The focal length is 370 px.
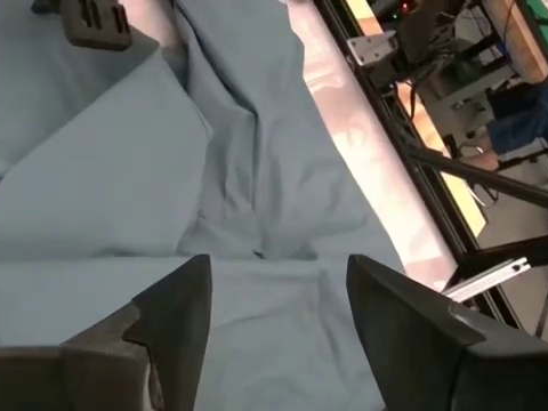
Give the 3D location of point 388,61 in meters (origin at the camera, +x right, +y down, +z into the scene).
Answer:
(0.190, -0.241, 0.633)

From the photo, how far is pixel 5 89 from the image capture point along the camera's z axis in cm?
29.6

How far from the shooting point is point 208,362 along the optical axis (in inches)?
13.38

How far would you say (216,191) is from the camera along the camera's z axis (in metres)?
0.41

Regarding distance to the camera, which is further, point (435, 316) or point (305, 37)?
point (305, 37)

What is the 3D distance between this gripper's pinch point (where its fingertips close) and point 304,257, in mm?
356

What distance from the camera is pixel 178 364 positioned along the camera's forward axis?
71 mm

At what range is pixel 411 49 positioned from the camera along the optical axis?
57.7cm

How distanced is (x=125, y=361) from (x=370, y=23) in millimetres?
769

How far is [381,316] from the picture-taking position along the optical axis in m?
0.09

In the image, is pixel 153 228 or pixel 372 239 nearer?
pixel 153 228

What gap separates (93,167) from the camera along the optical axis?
321 millimetres

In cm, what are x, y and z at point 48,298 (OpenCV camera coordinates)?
(-17.4, 7.2, 27.0)

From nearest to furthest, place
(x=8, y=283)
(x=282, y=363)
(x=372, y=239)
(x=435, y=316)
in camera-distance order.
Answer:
(x=435, y=316), (x=8, y=283), (x=282, y=363), (x=372, y=239)

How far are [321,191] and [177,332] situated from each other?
1.493ft

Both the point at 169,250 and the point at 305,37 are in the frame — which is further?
the point at 305,37

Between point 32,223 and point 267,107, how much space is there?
316 millimetres

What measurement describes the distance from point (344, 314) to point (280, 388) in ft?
0.43

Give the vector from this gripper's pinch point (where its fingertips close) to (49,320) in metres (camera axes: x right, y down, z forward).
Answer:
(-0.172, 0.067, 0.156)

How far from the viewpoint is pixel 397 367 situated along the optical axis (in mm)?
79

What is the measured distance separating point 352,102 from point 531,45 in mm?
1238

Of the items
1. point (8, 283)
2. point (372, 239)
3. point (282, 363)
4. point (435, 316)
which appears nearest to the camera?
point (435, 316)

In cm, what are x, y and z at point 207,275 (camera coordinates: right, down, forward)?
(-1.7, 1.8, 9.3)

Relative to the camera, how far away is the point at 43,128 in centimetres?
30.7

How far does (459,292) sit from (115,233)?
1.830 feet

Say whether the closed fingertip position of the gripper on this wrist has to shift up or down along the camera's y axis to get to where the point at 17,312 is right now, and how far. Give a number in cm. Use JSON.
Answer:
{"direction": "down", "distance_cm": 5.9}

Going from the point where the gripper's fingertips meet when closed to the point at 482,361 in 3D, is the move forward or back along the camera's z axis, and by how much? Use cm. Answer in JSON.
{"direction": "back", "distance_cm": 5.4}
